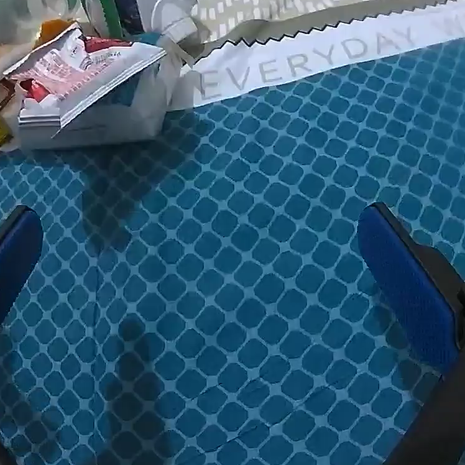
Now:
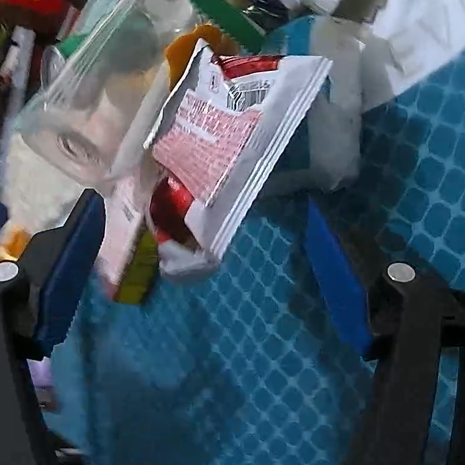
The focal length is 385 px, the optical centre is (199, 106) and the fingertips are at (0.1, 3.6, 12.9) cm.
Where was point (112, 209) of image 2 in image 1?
out of view
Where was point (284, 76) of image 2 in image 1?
[134, 50]
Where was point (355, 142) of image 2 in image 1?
[160, 122]
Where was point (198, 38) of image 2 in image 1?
[74, 23]
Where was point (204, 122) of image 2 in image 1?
[57, 71]
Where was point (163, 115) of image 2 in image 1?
[27, 58]
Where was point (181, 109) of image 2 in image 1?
[42, 59]
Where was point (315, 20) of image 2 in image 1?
[162, 35]
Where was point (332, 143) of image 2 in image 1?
[146, 105]
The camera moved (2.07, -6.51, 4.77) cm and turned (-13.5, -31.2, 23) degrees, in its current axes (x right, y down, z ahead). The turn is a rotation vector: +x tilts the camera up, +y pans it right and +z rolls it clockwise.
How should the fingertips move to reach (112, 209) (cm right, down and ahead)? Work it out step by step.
In image 1: out of view, so can't triangulate
Depth ≈ 25.6 cm
Right of the camera ≈ -6.1 cm
Down from the camera ≈ 7.2 cm
Offset = (right, down, depth) − fingertips = (-6.1, 7.2, 25.6) − (0.1, 3.6, 12.9) = (-6.2, 3.6, 12.7) cm
Would the fingertips close on that exact spot? no
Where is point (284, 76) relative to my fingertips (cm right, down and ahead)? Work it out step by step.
In image 1: (134, 50)
Lens distortion: small
Corrected for the turn = (134, 50) rotated by (13.5, 31.2, -23) degrees = (309, -63)
Disparity in y = -63 − 76 = -139 px
Pixels from centre = -63 − 106 = -169 px
Depth = (focal length × move down − pixels from centre × move ahead) / disparity = (385 × (-6.51) − (-169) × 4.77) / (-139) = (-2506.35 − (-806.13)) / (-139) = -1700.22 / (-139) = 12.2 cm
Right of the camera = (x − centre x) × depth / focal length = (284 − 199) × 12.2 / 385 = 2.7 cm
Down from the camera = (y − centre y) × depth / focal length = (76 − 106) × 12.2 / 385 = -1.0 cm
Offset = (right, down, depth) − fingertips = (2.7, -1.0, 12.2) − (0.1, 3.6, 12.9) = (2.6, -4.6, -0.7) cm
Would the fingertips close on that exact spot? no
